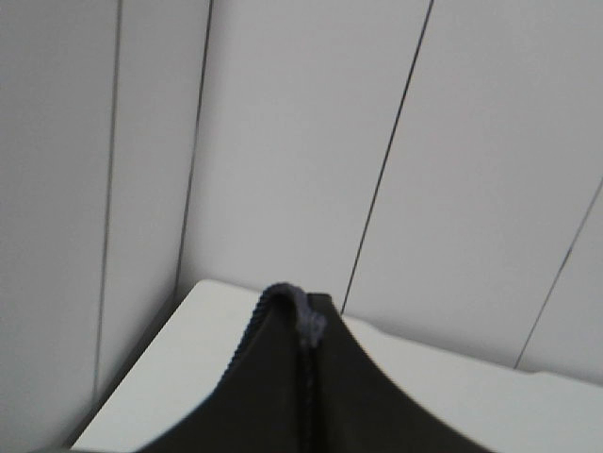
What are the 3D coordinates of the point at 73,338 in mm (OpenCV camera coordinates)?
(-306, 178, 633)

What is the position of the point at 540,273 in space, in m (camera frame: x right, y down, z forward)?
(0.515, 0.143, 1.004)

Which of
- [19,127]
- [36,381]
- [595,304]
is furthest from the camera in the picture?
[595,304]

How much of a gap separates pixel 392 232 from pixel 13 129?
769mm

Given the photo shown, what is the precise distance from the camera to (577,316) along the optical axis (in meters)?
1.028

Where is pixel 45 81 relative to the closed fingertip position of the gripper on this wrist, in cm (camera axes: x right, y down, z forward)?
(-24.0, -14.9, 32.3)

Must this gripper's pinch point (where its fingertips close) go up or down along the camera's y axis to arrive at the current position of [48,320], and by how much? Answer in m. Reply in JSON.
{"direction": "down", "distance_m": 0.103}

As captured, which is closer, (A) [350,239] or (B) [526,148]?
(B) [526,148]

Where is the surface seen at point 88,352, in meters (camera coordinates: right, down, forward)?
(-0.313, 0.216, 0.694)

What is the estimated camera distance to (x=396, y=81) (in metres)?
0.896

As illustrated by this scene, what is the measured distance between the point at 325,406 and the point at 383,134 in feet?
2.937

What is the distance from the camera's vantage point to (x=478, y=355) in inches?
43.01

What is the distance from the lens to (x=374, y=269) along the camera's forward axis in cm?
105.9

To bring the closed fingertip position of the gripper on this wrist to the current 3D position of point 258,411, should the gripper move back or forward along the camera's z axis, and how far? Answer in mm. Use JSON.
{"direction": "back", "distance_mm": 52}

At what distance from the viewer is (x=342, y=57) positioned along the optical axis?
2.927 feet

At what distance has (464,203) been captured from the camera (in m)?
0.974

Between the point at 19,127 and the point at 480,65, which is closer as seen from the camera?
the point at 19,127

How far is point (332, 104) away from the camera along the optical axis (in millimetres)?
928

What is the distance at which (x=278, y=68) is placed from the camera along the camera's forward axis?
3.005ft

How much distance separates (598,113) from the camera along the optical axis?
2.872 ft

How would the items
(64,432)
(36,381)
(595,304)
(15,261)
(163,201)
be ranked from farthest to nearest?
(595,304), (163,201), (64,432), (36,381), (15,261)

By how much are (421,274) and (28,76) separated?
0.854 metres

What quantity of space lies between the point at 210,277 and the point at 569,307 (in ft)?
2.648

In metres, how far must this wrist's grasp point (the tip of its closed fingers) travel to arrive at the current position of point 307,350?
0.025

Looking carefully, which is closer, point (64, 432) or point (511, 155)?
point (64, 432)

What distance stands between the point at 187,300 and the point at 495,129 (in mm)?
733

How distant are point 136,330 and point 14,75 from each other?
59.8 cm
